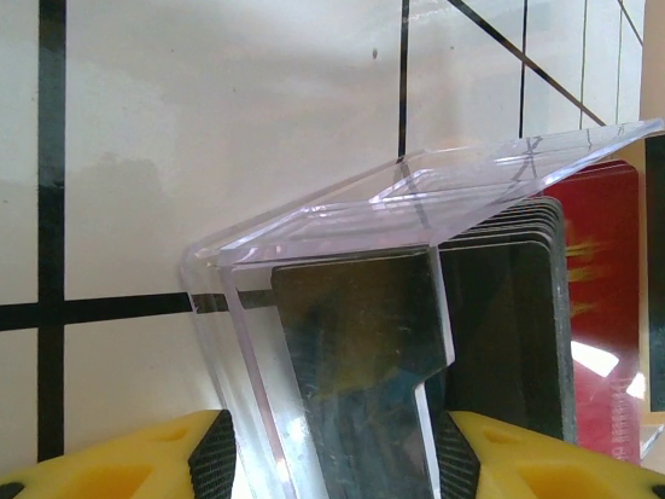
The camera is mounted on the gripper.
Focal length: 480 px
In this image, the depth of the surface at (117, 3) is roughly 8.2 centimetres.
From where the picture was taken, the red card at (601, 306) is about 11.1 centimetres away.
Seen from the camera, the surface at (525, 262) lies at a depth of 7.8 centimetres.
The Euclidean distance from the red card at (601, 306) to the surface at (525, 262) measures 4.7 centimetres.
